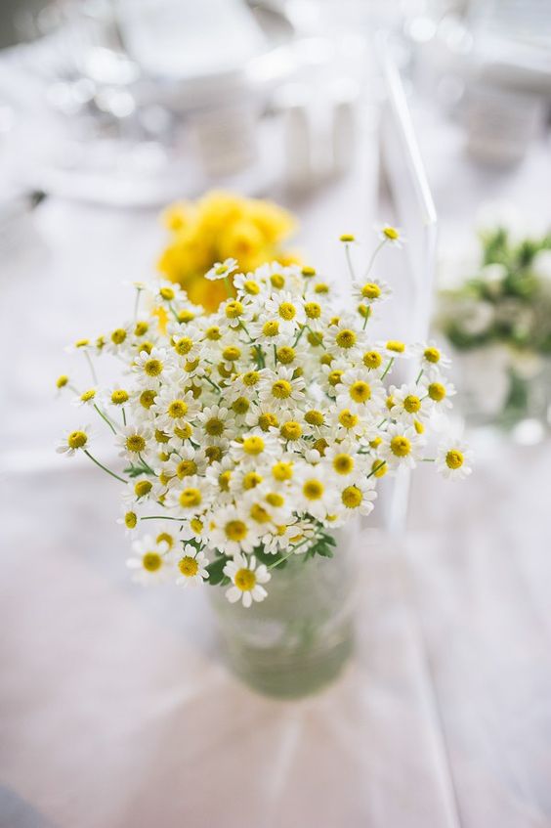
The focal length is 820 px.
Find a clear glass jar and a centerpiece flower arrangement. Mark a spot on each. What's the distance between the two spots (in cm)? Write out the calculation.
Clear glass jar: at (295, 624), depth ≈ 42.4 cm
Centerpiece flower arrangement: at (257, 423), depth ≈ 34.0 cm
Gap in the image plane ≈ 10.6 cm
Depth gap = 42.4 - 34.0 = 8.4 cm
Straight-line distance = √(gap in the image plane² + depth gap²) = √(10.6² + 8.4²) = 13.5 cm
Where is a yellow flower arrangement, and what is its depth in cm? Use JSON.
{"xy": [222, 240], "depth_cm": 57.0}
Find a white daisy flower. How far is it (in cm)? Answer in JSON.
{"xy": [246, 580], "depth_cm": 32.9}
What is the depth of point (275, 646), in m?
0.44
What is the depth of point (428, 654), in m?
0.49
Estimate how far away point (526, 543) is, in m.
0.54
